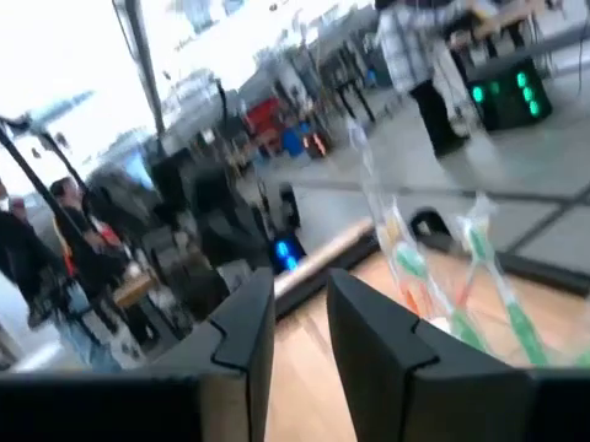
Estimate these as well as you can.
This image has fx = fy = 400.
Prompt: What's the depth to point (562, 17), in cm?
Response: 304.0

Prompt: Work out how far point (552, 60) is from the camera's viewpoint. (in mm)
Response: 3251

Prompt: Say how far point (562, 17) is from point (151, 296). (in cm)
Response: 344.7

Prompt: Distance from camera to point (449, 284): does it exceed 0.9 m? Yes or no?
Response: No.

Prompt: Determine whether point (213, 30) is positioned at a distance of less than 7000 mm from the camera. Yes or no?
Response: Yes.

